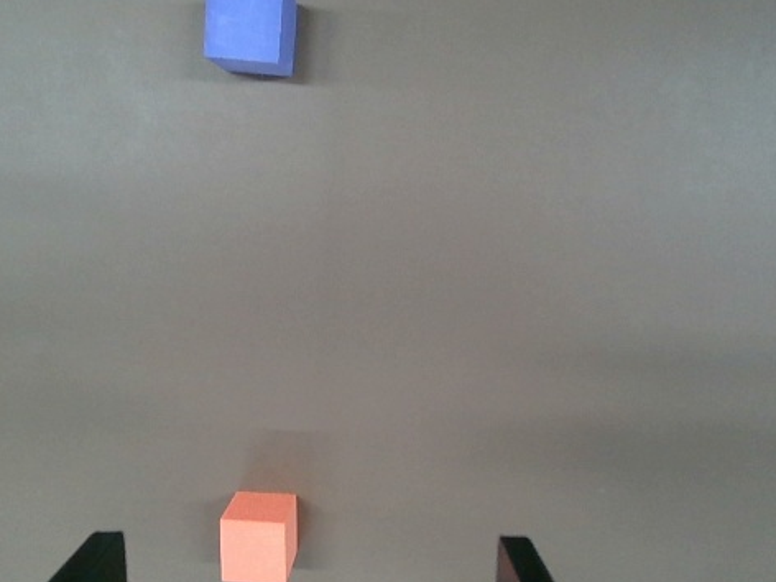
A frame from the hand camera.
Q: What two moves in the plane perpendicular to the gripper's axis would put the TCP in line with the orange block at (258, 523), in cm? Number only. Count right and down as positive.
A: (-8, 17)
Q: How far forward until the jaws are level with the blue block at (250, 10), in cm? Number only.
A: 35
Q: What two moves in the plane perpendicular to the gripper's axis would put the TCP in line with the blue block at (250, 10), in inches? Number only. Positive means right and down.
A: (-3, -10)
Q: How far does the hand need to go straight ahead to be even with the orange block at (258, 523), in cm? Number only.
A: 39
